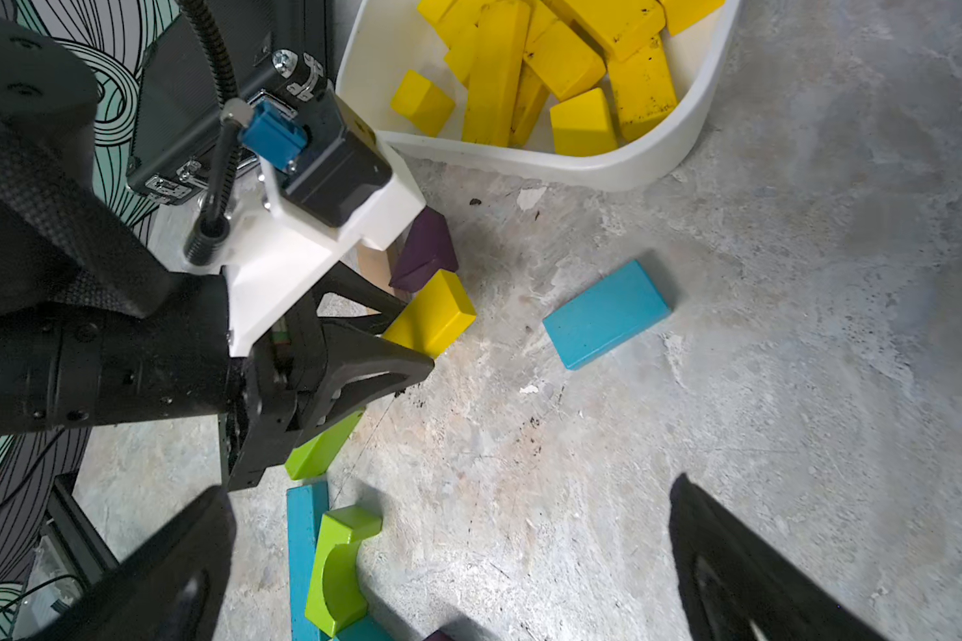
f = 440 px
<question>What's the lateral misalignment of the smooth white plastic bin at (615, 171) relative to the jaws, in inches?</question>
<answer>3.1 inches to the right.</answer>
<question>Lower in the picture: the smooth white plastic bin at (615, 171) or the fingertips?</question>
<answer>The fingertips.</answer>
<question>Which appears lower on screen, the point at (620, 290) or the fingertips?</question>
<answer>The fingertips.</answer>
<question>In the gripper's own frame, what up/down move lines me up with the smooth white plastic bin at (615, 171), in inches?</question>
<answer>1.3 inches up.</answer>
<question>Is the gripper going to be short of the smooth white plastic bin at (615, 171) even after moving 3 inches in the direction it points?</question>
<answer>Yes.</answer>
